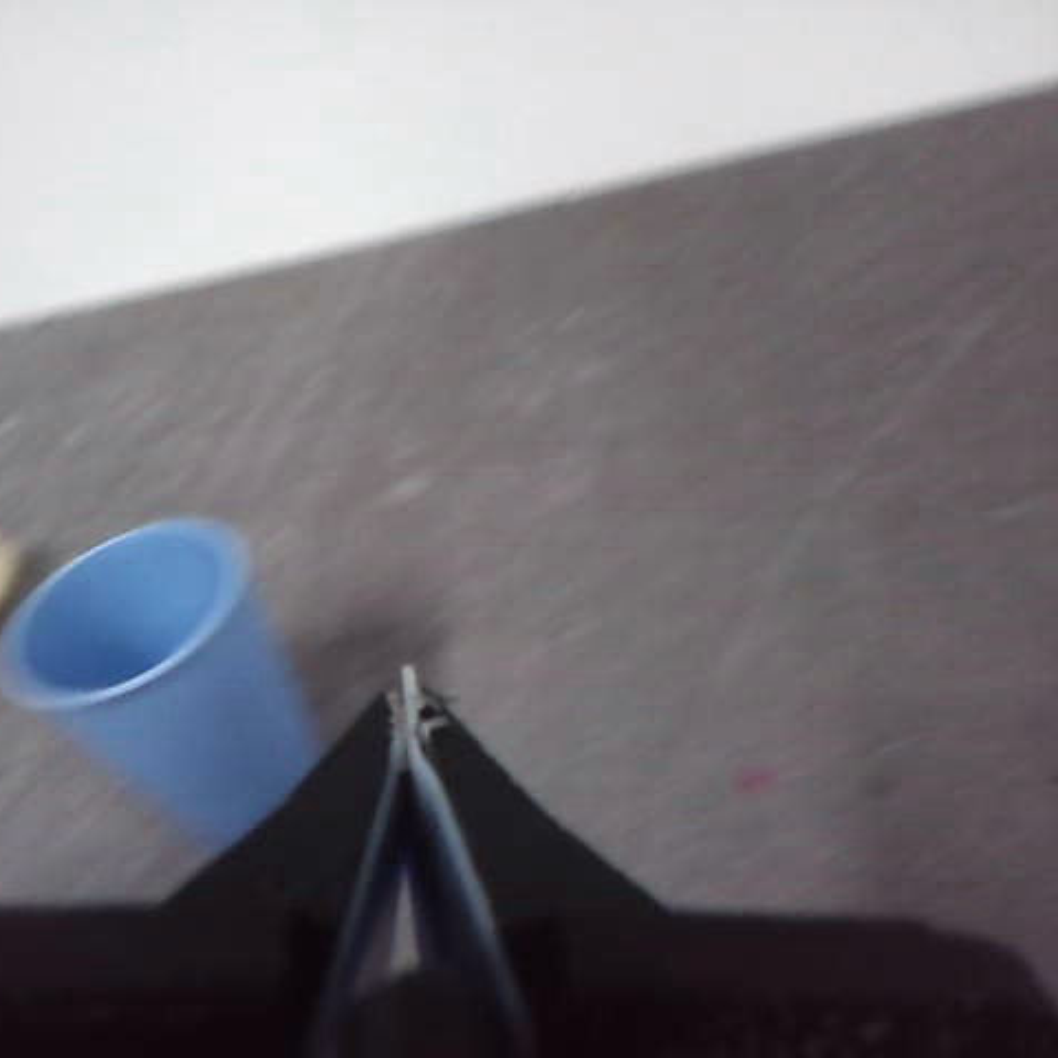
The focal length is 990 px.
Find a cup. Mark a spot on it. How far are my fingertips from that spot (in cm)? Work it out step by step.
Where the fingertips would meet: pixel (406, 717), depth ≈ 13.4 cm
Cup: pixel (142, 649), depth ≈ 36.9 cm
Forward = object depth − fingertip depth = 36.9 − 13.4 = 23.5 cm
Right of the fingertips ≈ -9.9 cm
Down from the fingertips ≈ 2.0 cm
Distance = √(forward² + right² + down²) = √(23.5² + (-9.9)² + 2.0²) = 25.6 cm
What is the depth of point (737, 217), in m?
0.608
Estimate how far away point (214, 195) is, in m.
0.756
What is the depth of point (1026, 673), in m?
0.320
